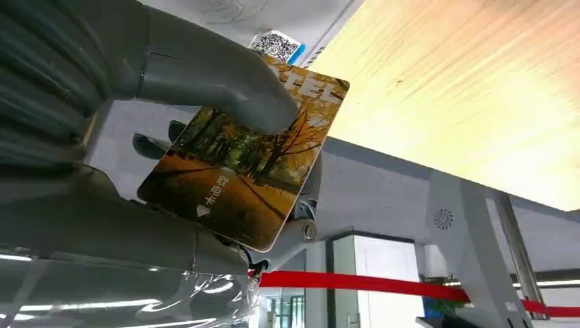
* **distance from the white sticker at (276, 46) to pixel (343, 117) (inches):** 4
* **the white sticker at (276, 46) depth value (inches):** 6
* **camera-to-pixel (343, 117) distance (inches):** 9
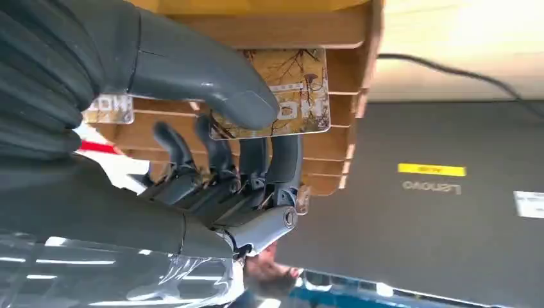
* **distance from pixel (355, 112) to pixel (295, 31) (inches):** 3
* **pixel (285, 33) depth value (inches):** 6
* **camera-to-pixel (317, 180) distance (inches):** 11
